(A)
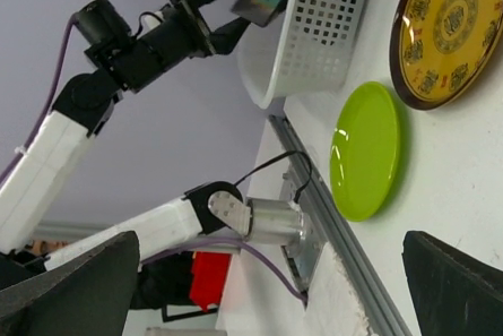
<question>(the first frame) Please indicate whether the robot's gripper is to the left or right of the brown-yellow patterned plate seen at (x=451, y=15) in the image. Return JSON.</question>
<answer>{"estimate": "left"}</answer>
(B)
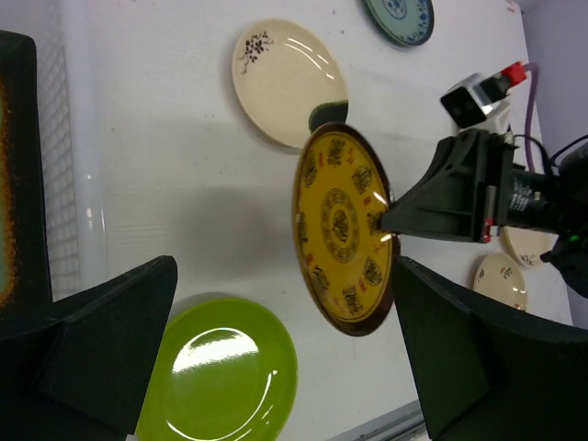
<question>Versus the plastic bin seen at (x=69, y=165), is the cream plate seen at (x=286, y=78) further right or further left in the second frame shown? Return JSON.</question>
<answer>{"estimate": "right"}</answer>
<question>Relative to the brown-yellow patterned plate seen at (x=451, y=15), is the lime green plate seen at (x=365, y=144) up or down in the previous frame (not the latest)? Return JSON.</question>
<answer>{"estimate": "down"}</answer>
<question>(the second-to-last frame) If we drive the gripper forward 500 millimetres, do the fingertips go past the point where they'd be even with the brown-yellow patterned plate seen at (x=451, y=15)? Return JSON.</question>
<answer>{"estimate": true}</answer>
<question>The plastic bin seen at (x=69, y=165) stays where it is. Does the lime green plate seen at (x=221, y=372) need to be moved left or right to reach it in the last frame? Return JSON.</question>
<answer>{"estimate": "left"}</answer>
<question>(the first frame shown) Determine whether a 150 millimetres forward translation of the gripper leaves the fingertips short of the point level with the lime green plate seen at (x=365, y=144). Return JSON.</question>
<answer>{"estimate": true}</answer>
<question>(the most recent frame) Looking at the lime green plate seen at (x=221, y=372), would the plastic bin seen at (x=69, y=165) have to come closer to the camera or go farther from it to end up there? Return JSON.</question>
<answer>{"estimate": "farther"}</answer>
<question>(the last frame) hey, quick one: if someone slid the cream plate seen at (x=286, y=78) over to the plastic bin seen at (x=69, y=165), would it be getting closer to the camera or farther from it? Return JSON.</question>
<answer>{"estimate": "closer"}</answer>
